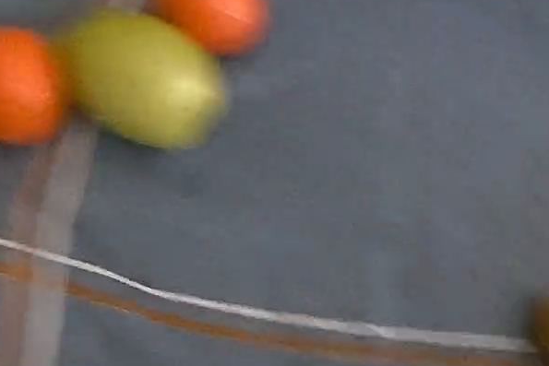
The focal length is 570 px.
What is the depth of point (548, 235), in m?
0.20
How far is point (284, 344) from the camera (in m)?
0.17
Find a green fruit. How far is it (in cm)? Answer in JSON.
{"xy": [138, 76], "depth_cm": 15.2}
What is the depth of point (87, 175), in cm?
16.9
